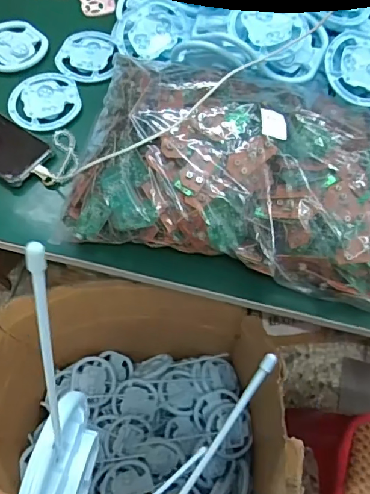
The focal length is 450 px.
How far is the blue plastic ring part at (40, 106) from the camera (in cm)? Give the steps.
Edge pixels: (7, 104), (82, 104)
Real span ≈ 11.2 cm
Span in the image = 82 − 7 = 75 px
Depth = focal length × real span ÷ span in the image = 450 × 11.2 ÷ 75 = 67.2 cm
